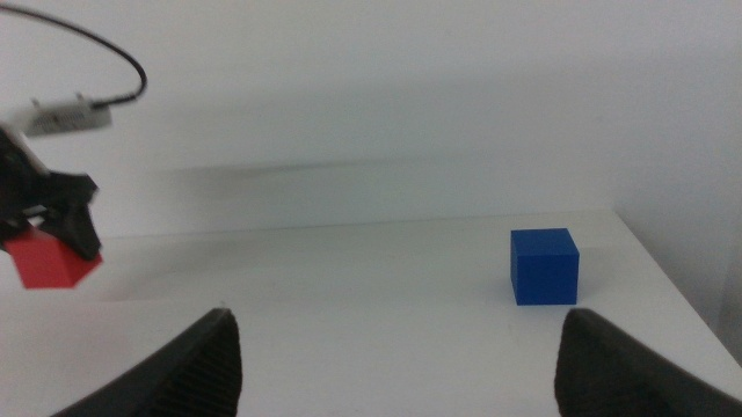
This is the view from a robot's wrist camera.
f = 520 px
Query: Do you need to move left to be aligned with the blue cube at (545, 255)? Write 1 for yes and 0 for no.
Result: 0
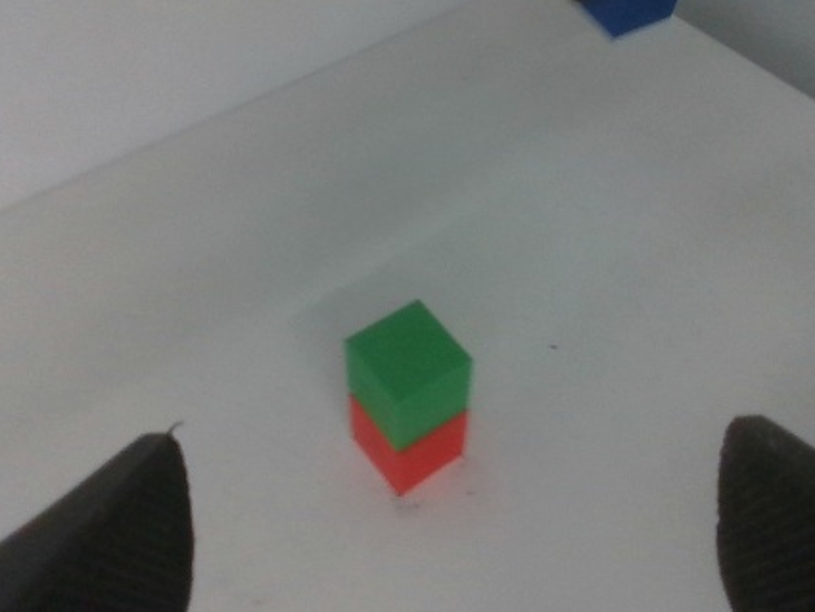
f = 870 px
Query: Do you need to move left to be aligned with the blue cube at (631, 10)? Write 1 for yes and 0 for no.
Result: 0
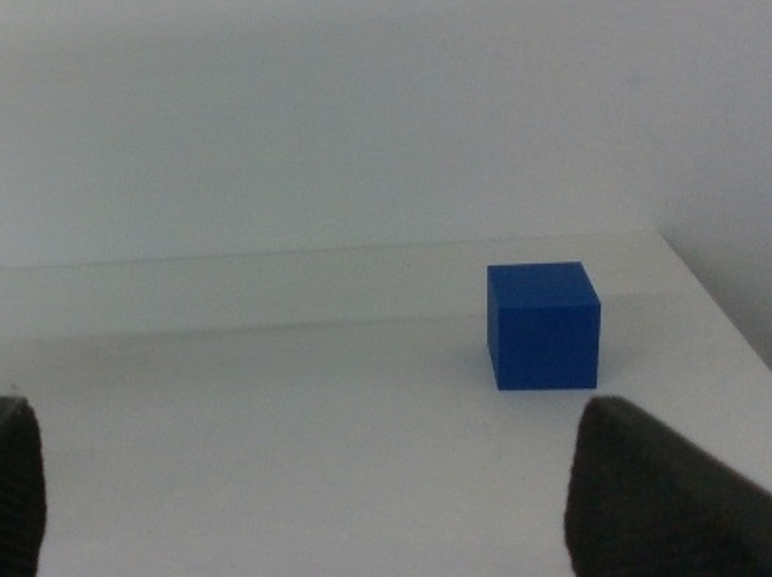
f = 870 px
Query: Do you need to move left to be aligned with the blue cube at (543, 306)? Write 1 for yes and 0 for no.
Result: 0
